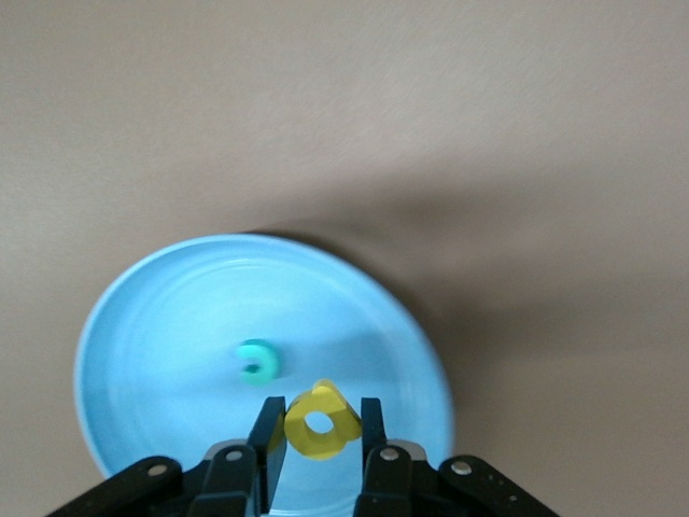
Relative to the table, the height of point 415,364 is 1.6cm.
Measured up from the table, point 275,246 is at 1.8cm.
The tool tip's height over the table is 6.2cm.
